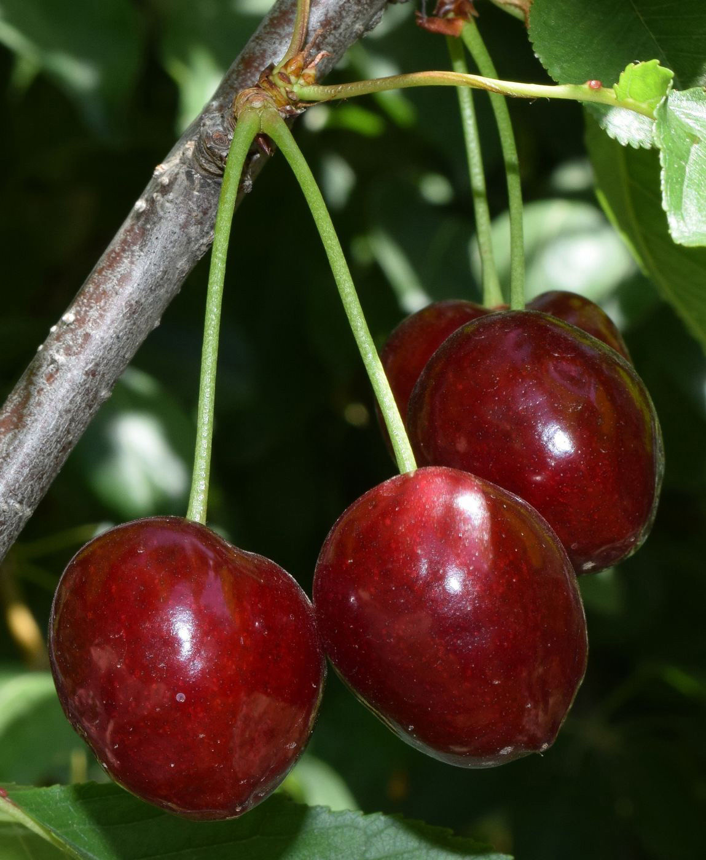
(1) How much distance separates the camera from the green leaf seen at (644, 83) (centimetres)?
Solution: 13.9 cm
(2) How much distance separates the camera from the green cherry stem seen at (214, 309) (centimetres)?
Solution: 15.0 cm
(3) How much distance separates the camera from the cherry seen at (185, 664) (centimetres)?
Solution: 13.7 cm
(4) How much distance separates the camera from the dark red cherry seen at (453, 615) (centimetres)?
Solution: 13.7 cm
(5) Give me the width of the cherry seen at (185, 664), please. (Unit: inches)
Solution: 1.0 in
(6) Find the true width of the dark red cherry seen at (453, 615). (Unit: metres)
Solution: 0.026 m
